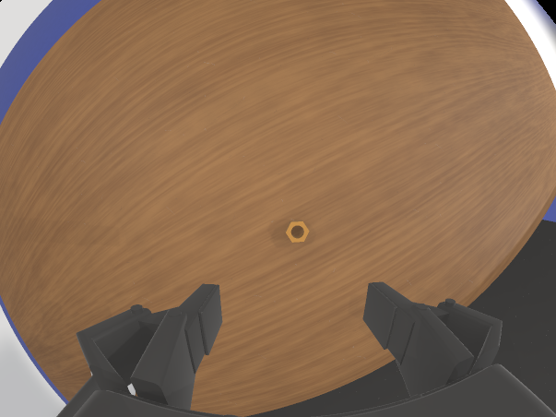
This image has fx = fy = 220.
left or right of the jaws: the nut
Tell me briefly. To bring the tool in line with the nut, nudge it right.
left or right of the jaws: the spot at <458, 253>
Tell me briefly. To bring the tool in line with the spot at <458, 253>, nudge it right.
left or right of the jaws: the spot at <300, 77>
Tell me briefly. To bring the tool in line with the spot at <300, 77>, nudge it right.
left or right of the jaws: the spot at <140, 281>
Tell me briefly. To bring the tool in line with the spot at <140, 281>, nudge it left.
